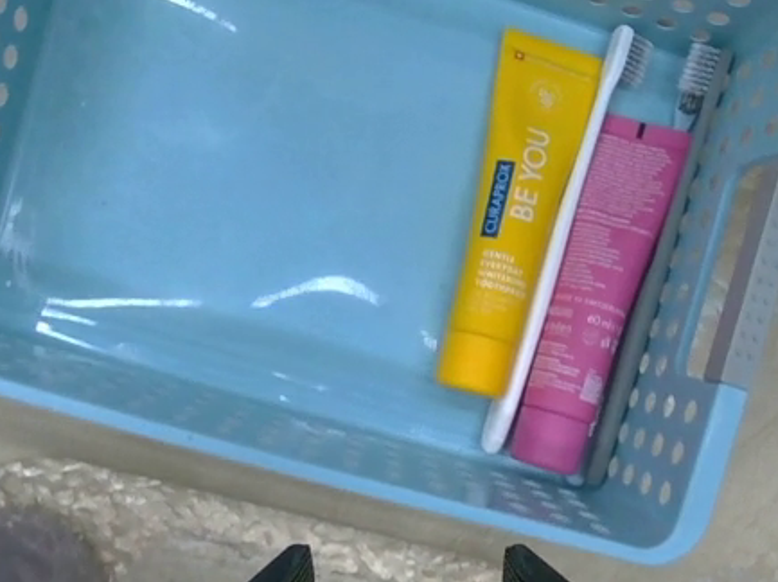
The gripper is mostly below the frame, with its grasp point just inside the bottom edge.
Prompt: To get my fingers lined up with the white toothbrush at (627, 56), which way and how far do I move sideways? Measure in centimetres.
Response: Best guess: 8.9 cm to the right.

Prompt: How far to the side of the end effector does the pink toothpaste at (644, 149) lie? Measure in centimetres.
Response: 9.7 cm to the right, approximately.

Prompt: The yellow toothpaste at (548, 74): left or right of the hand?
Response: Looks like right.

Prompt: How far are the fingers' ends from the light-blue basket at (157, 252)? Measure in centimetres.
Response: 21.9 cm away.

Prompt: how far in front of the tool tip is the white toothbrush at (627, 56), along the approach
Measure in centimetres.
Response: Roughly 23.1 cm ahead of the tips.

Prompt: In the direction the gripper is pointing, how far off is the yellow toothpaste at (548, 74)? Measure in centimetres.
Response: About 23.1 cm, forward only.

